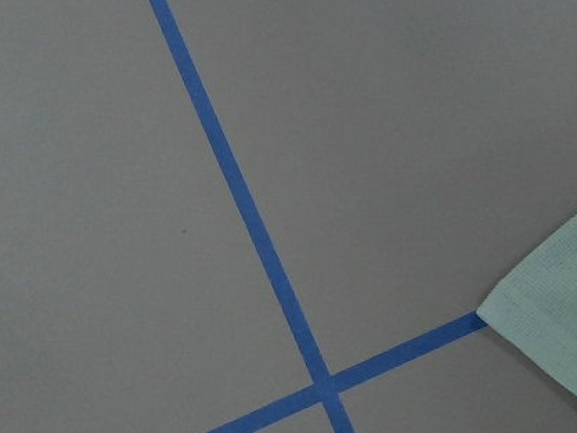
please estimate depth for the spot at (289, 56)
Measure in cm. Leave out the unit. 38.4
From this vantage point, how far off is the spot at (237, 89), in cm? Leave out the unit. 38.4
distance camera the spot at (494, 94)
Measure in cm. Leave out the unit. 36.7
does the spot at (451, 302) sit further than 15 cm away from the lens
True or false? true
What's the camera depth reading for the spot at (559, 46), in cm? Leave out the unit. 36.8
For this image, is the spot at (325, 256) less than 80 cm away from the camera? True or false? true
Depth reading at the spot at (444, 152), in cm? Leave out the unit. 36.5
